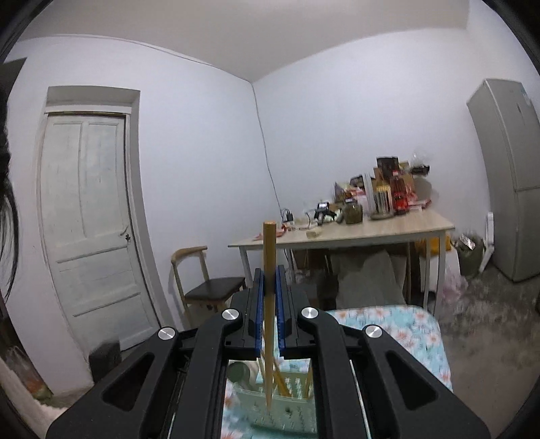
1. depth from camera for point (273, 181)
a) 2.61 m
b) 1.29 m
a) 2.61 m
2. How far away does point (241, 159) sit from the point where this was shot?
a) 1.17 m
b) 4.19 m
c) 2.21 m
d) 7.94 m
c) 2.21 m
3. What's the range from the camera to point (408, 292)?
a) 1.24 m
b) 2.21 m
a) 1.24 m
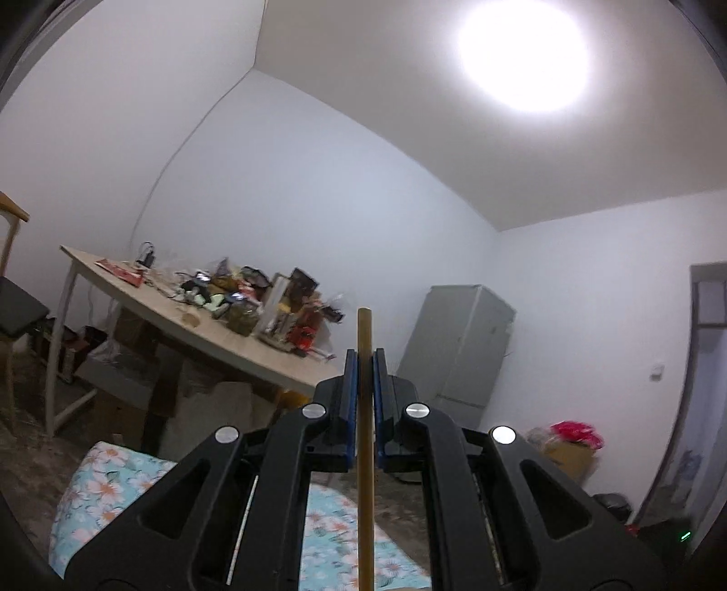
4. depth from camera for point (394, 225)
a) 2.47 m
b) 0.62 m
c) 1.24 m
a) 2.47 m
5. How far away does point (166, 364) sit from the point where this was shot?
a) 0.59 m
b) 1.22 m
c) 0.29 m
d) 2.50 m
b) 1.22 m
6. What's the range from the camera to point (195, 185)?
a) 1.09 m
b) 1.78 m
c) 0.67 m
b) 1.78 m
